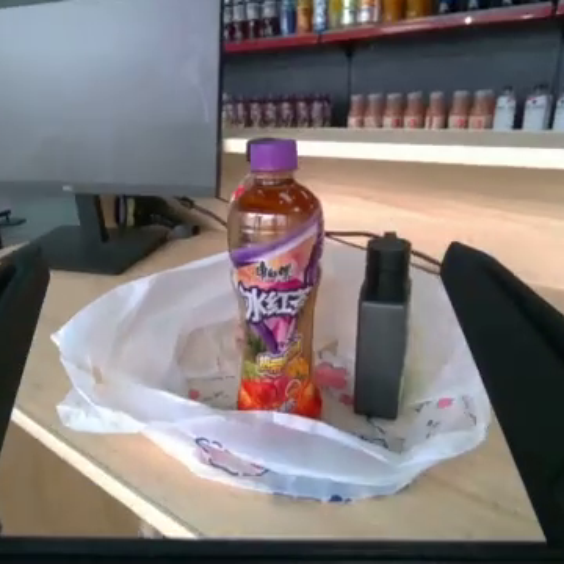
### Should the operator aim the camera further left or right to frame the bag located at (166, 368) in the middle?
Left.

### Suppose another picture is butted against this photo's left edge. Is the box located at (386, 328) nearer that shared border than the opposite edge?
No.

